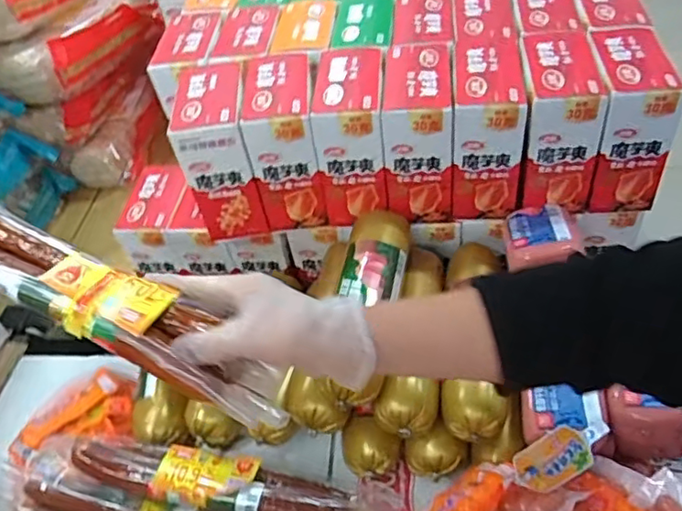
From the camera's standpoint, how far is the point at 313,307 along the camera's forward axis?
1.374 ft

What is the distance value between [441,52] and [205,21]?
28.9 cm

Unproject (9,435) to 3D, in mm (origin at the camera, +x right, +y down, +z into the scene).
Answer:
(-356, 195, 674)

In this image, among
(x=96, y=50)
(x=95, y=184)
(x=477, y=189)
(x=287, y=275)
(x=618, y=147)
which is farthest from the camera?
(x=95, y=184)

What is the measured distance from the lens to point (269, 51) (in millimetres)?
651

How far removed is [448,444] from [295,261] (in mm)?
282

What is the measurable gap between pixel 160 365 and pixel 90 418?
26.3 cm

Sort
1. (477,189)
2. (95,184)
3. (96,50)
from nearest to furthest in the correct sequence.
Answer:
(477,189), (96,50), (95,184)

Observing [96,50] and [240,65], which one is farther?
[96,50]

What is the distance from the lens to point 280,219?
655mm

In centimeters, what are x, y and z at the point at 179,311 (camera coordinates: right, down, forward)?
(-11.8, 4.2, 45.6)

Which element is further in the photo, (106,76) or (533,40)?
(106,76)

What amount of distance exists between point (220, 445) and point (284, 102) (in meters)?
0.343

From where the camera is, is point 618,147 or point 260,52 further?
point 260,52

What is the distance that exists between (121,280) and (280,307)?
5.18 inches

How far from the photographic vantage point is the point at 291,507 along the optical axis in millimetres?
527

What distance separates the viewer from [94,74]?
0.914m

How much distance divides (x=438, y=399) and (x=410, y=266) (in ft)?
0.463

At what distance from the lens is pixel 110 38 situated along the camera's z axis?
2.957ft

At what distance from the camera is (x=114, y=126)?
98.2cm

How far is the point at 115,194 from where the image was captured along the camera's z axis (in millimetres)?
982

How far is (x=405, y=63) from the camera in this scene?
0.598 m

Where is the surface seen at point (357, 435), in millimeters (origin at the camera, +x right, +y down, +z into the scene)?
(16, 169, 567)
